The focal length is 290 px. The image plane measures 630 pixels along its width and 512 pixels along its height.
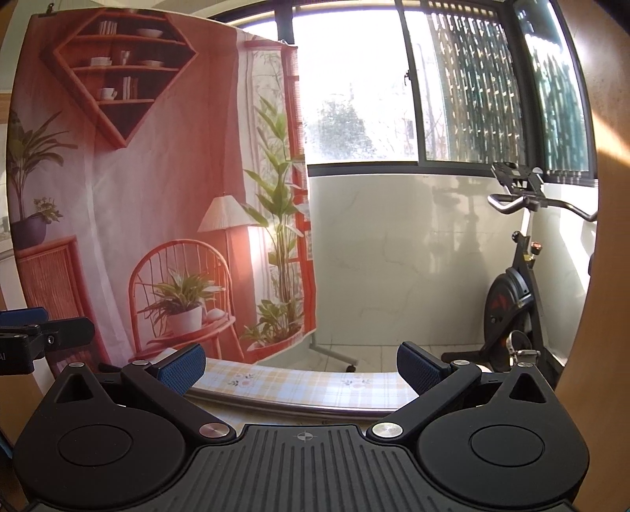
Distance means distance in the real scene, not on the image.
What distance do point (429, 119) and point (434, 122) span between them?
0.125 feet

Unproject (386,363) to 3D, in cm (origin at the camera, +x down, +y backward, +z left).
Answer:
(48.0, -151.8, -46.0)

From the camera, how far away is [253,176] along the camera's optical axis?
1.12 meters

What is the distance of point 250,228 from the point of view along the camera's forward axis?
114.7 centimetres

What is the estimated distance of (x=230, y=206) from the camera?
105.6 centimetres

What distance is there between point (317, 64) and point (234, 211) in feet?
3.53

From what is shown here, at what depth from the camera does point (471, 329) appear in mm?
1522

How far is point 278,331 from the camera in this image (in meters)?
1.34

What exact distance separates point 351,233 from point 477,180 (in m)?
0.77

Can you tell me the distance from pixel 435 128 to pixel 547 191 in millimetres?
729

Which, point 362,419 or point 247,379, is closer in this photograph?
point 362,419

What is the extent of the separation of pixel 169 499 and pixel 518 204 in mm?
1001

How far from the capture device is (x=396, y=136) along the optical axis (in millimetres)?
1438

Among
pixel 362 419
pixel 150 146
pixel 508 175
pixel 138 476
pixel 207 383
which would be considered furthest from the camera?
pixel 508 175

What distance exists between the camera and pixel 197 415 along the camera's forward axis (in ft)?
0.21

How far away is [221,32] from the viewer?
840 millimetres

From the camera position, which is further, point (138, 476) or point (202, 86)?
point (202, 86)

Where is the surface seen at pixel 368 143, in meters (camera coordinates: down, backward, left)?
(-0.732, -1.486, -0.365)

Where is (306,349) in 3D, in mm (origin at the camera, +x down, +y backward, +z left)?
(390, -1534, -19)

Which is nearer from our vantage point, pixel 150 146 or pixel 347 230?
pixel 150 146

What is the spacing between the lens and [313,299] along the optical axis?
59.01 inches

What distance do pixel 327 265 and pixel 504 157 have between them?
127.7 cm

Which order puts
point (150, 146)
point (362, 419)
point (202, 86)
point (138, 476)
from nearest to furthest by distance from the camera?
point (138, 476) → point (362, 419) → point (150, 146) → point (202, 86)
